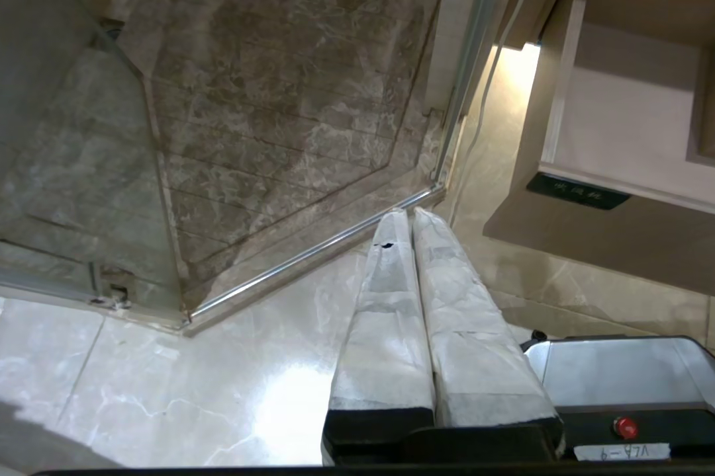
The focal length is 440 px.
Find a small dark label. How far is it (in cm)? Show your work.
Location: (564, 189)
Edge pixels: (530, 181), (621, 203)
Size in pixels = sqrt((621 - 530)**2 + (203 - 181)**2) = 94 px
Physical size ~ 10.2 cm
Distance from the camera = focal length * physical size / size in pixels = 440 * 10.2 / 94 = 47.7 cm
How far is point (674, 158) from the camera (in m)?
0.646
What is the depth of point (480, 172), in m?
0.905
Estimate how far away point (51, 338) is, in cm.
80.2
